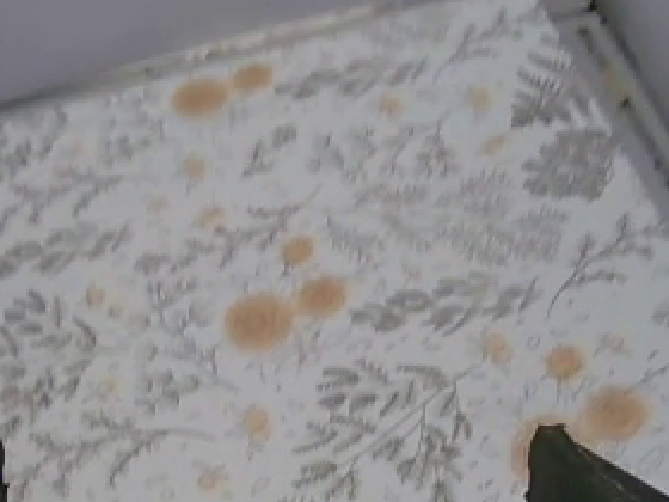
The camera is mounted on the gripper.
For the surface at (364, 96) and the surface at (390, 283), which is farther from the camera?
The surface at (364, 96).

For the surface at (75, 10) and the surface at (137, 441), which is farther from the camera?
The surface at (75, 10).

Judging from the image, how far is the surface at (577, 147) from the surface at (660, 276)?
Around 108 mm.

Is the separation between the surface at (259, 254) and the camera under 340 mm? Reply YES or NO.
NO.

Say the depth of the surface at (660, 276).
Around 540 mm.

